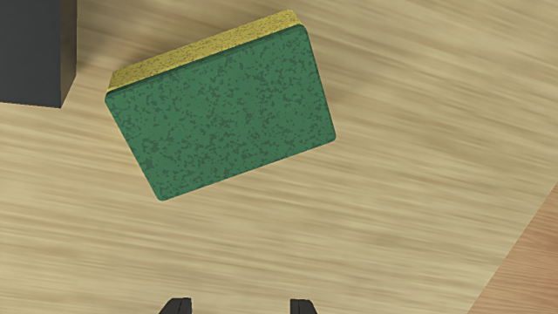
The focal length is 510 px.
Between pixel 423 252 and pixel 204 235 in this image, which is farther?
pixel 423 252

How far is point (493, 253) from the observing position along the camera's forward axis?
0.334m

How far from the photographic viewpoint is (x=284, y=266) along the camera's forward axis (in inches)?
12.20

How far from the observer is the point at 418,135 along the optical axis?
0.914ft

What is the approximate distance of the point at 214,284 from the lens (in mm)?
308

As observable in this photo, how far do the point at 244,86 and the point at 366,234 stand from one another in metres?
0.137

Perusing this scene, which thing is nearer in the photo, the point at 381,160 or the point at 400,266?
the point at 381,160

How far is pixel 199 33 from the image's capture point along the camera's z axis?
0.231m

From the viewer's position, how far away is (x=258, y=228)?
0.292m

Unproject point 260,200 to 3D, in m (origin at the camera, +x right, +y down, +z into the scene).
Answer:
(-0.010, 0.024, 0.282)

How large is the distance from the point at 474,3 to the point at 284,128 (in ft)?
0.364

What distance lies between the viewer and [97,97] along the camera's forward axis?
23.8cm

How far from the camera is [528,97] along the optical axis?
0.278m

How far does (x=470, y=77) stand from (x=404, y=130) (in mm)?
43

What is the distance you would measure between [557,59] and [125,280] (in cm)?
26.5

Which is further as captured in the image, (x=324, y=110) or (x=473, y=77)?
(x=473, y=77)

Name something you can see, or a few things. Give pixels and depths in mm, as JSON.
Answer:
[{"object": "sponge", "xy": [222, 105], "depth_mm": 217}, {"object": "block", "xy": [37, 51], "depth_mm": 187}]

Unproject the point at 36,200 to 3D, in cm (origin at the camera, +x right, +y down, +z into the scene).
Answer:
(-12.3, 2.2, 25.9)
